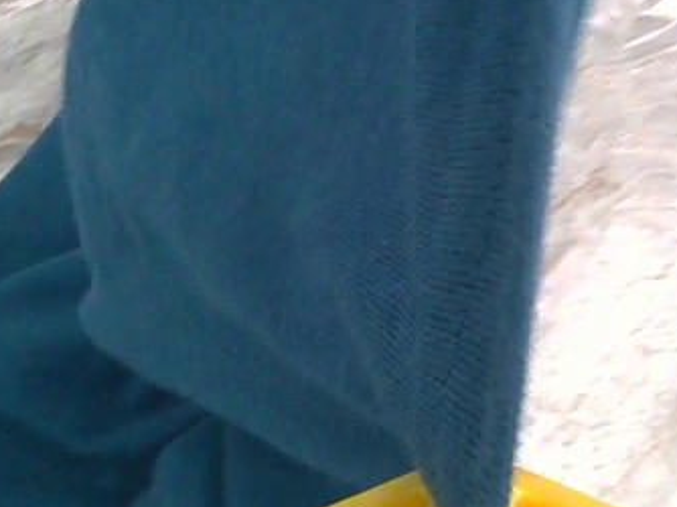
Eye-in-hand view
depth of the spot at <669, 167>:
13.3 inches.
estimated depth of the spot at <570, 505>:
3.1 inches.
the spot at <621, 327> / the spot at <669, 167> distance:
3.5 inches.
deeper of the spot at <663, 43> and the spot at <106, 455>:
The spot at <663, 43>.
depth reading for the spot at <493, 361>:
2.4 inches.
